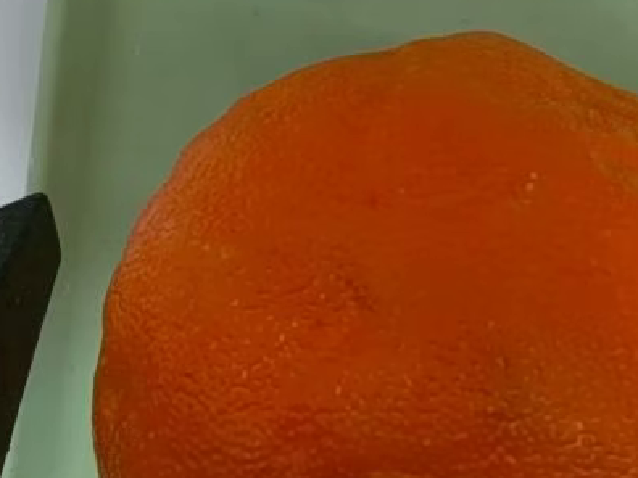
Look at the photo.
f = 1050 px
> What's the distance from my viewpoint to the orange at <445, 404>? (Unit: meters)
0.079 m.
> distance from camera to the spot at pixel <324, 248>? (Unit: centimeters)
8.3 cm.
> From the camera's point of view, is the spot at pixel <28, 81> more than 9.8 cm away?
Yep.
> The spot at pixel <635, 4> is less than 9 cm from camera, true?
Nope.
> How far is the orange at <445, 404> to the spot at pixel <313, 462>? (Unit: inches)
0.5 in.
